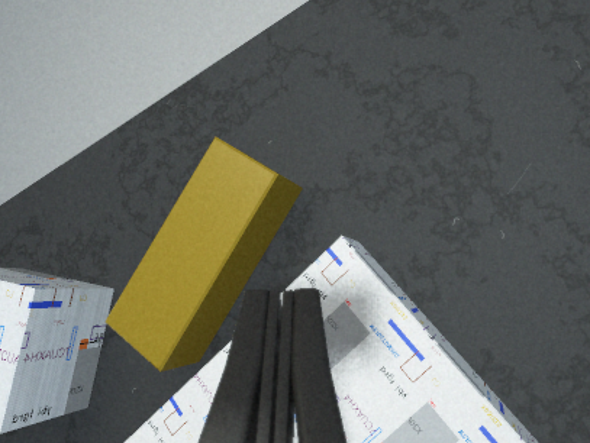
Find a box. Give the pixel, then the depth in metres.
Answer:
[5, 345], 0.255 metres

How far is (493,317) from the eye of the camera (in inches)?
8.92

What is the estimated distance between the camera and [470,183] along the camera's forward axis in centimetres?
23.8

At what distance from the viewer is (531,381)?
21.8 cm

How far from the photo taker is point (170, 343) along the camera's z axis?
0.245 metres

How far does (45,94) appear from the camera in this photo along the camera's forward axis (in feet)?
4.712

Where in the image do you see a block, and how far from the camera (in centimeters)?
(202,256), 24.5 centimeters

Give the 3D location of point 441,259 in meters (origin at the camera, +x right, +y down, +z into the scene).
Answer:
(0.073, 0.019, 0.238)

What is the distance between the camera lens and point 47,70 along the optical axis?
144.9cm

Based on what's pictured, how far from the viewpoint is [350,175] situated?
26.1cm

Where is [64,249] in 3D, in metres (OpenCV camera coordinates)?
(-0.149, 0.017, 0.326)

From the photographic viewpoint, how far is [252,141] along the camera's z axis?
0.939 ft
